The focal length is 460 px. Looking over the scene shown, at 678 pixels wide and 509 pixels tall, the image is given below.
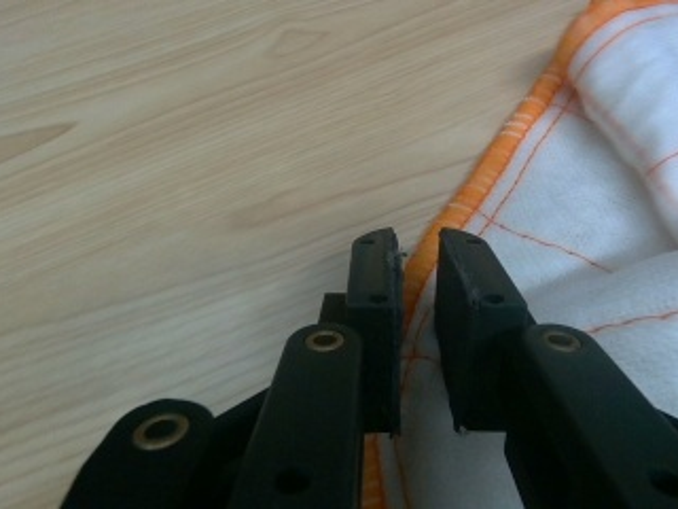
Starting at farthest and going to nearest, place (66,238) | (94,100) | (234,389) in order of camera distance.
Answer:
(94,100)
(66,238)
(234,389)

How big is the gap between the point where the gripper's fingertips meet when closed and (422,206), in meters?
0.023

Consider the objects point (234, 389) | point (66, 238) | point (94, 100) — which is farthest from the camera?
point (94, 100)

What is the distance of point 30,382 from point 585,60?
172mm

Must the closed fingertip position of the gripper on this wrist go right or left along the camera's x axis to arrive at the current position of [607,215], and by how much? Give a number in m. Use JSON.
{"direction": "right", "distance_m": 0.047}

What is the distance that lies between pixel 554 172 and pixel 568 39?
0.048m

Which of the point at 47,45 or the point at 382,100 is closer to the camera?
the point at 382,100

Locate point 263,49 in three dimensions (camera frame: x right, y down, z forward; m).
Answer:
(-0.024, -0.067, 0.152)

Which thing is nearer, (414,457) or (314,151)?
(414,457)

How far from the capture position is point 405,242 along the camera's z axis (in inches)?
4.68

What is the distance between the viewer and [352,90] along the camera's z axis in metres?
0.142

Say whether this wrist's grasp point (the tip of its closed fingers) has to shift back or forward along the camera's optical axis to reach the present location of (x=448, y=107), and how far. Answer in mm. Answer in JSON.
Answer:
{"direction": "forward", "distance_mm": 25}

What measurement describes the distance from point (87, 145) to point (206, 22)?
5.8 cm

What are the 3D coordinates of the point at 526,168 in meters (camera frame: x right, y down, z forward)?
(0.053, -0.024, 0.125)

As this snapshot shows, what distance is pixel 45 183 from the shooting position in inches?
5.35

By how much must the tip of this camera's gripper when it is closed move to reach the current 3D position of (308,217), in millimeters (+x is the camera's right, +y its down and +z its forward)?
(-27, -16, 13)

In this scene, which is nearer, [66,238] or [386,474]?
[386,474]

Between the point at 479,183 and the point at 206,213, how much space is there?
0.247 ft

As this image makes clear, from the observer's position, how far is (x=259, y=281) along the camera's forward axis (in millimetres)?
118

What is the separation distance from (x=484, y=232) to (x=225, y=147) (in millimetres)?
77

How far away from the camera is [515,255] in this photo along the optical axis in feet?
0.334

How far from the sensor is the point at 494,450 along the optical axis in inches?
3.22

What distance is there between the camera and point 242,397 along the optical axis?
0.348 ft

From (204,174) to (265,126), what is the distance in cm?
2.3

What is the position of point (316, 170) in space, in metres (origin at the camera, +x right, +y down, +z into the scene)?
(-0.006, -0.024, 0.130)

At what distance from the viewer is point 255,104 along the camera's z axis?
142mm

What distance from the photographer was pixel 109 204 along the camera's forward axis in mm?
131
